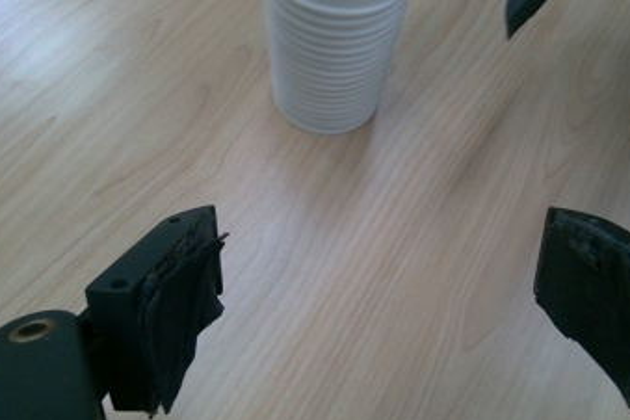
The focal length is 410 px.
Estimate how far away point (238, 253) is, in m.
0.229
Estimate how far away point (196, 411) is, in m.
0.198
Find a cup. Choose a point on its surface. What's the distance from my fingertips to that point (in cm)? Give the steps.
Where the fingertips would meet: pixel (372, 250), depth: about 11.4 cm
Cup: pixel (333, 36), depth: about 18.7 cm
Ahead = object depth - fingertip depth = 18.7 - 11.4 = 7.3 cm
Right of the fingertips: about -1.2 cm
Down from the fingertips: about -9.5 cm
Distance = sqrt(ahead^2 + right^2 + down^2) = sqrt(7.3^2 + (-1.2)^2 + (-9.5)^2) = 12.0 cm
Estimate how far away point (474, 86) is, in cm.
28.8
